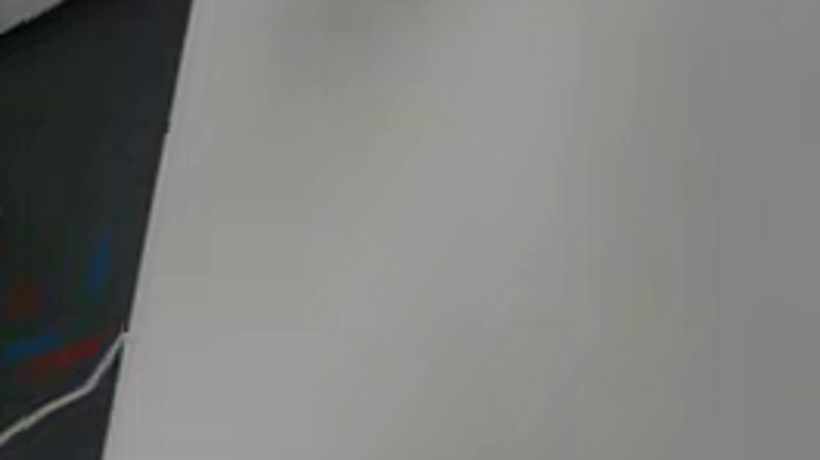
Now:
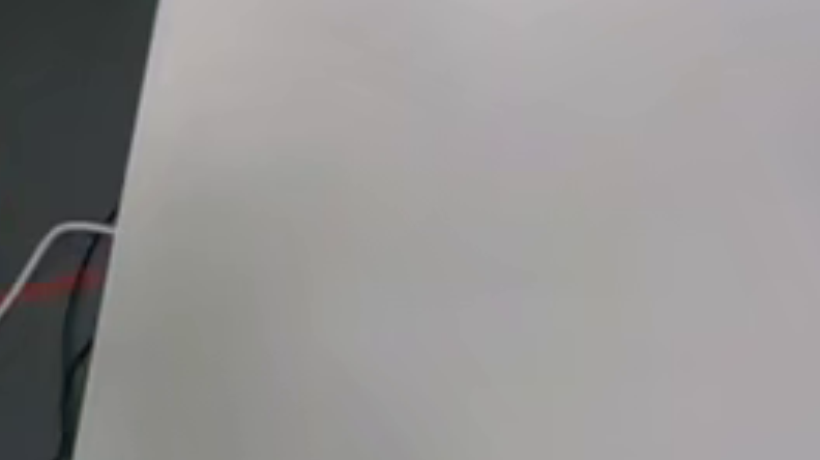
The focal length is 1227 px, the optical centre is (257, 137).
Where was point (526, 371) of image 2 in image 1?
[456, 342]
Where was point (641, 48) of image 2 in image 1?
[566, 58]
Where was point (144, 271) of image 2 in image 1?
[163, 287]
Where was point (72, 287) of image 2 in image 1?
hidden
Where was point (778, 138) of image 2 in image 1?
[668, 127]
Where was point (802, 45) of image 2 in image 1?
[695, 44]
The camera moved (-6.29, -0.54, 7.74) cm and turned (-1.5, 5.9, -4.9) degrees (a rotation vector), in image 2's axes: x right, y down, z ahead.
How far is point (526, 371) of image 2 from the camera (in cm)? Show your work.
Match in image 1: (456, 342)
Lens distortion: small
Without the rotation = (456, 342) rotated by (1.5, -5.9, 4.9) degrees = (311, 318)
Shift in x = 311 - 526 = -215 px
Pixels from centre = 311 - 257 = 54 px
Depth = (focal length * move right - pixels from centre * move ahead) / shift = (1227 * (-6.29) - 54 * 7.74) / (-215) = (-7717.83 - 417.96) / (-215) = -8135.79 / (-215) = 37.8 cm
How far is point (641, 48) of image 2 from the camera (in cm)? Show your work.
Match in image 1: (566, 58)
Lens distortion: small
Without the rotation = (566, 58) rotated by (1.5, -5.9, 4.9) degrees = (442, 49)
Shift in x = 442 - 641 = -199 px
Pixels from centre = 442 - 257 = 185 px
Depth = (focal length * move right - pixels from centre * move ahead) / shift = (1227 * (-6.29) - 185 * 7.74) / (-199) = (-7717.83 - 1431.9) / (-199) = -9149.73 / (-199) = 46.0 cm
